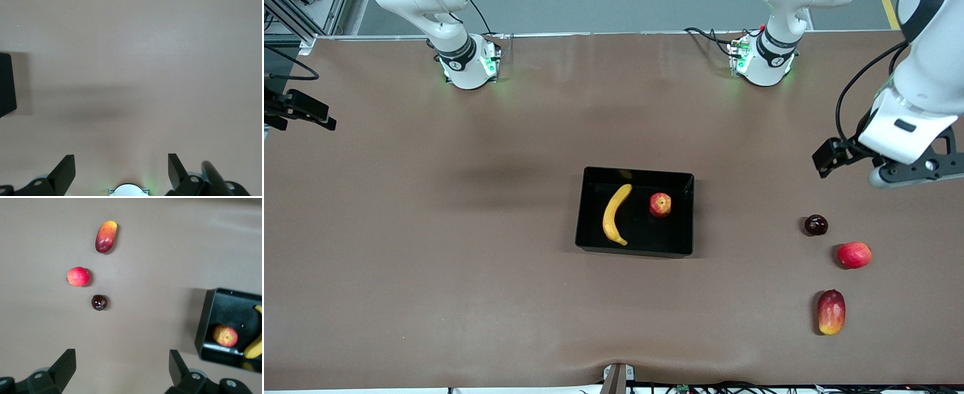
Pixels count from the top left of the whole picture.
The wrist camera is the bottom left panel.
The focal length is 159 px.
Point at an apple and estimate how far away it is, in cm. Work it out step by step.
Location: (225, 335)
Endpoints: (221, 345), (229, 326)
Apparent span = √((229 - 221)² + (345 - 326)²) = 21 px
Real span ≈ 7.1 cm
Depth = focal length · real span / apparent span = 159 · 7.1 / 21 = 53.8 cm
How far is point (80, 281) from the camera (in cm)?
58.1
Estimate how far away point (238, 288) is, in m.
0.568
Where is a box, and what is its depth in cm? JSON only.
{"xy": [207, 320], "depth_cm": 50.9}
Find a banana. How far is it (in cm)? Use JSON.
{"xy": [254, 345], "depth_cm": 54.4}
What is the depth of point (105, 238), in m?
0.562
